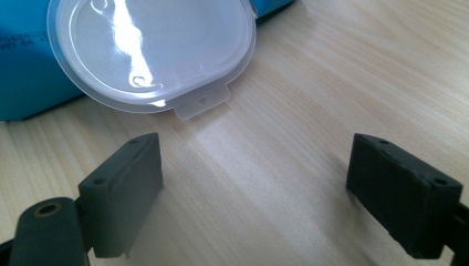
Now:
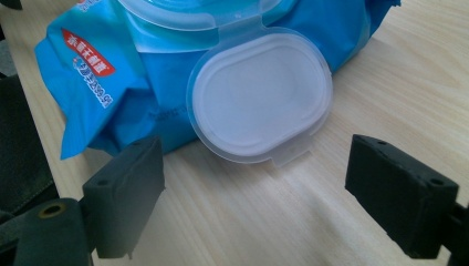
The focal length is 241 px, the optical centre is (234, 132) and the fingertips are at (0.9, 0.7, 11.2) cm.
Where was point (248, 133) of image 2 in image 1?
[140, 75]
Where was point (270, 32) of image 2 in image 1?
out of view
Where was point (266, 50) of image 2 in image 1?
out of view
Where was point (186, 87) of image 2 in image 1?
[47, 11]
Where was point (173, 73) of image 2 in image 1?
out of view
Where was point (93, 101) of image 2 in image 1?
out of view
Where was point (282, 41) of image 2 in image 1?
out of view
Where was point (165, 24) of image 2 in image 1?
out of view
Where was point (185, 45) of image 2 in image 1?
out of view
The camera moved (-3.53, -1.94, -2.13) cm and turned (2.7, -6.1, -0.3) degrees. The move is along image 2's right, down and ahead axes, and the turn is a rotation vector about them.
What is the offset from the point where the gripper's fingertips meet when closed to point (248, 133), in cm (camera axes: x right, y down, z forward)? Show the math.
Same point in image 1: (140, 75)
Lens distortion: small
With the camera's turn undone = (140, 75) rotated by (-2.7, 6.1, 0.3) degrees = (169, 88)
Disparity in x = 169 − 248 = -79 px
Pixels from centre = 169 − 234 = -65 px
Depth = (focal length × move right − pixels from centre × move ahead) ÷ disparity = (241 × (-3.53) − (-65) × (-2.13)) ÷ (-79) = (-850.73 − 138.45) ÷ (-79) = -989.18 ÷ (-79) = 12.5 cm
Right of the camera = (x − centre x) × depth ÷ focal length = (248 − 234) × 12.5 ÷ 241 = 0.7 cm
Down from the camera = (y − centre y) × depth ÷ focal length = (133 − 132) × 12.5 ÷ 241 = 0.1 cm
Offset = (right, down, depth) − fingertips = (0.7, 0.1, 12.5) − (0.9, 0.7, 11.2) = (-0.2, -0.6, 1.3) cm
Between the fingers? maybe
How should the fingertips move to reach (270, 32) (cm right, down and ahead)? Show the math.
Same point in image 1: out of view, so can't triangulate
Depth ≈ 13.1 cm
Right of the camera = (x − centre x) × depth ÷ focal length = (270 − 234) × 13.1 ÷ 241 = 2.0 cm
Down from the camera = (y − centre y) × depth ÷ focal length = (32 − 132) × 13.1 ÷ 241 = -5.4 cm
Offset = (right, down, depth) − fingertips = (2.0, -5.4, 13.1) − (0.9, 0.7, 11.2) = (1.1, -6.1, 1.9) cm
Between the fingers? no
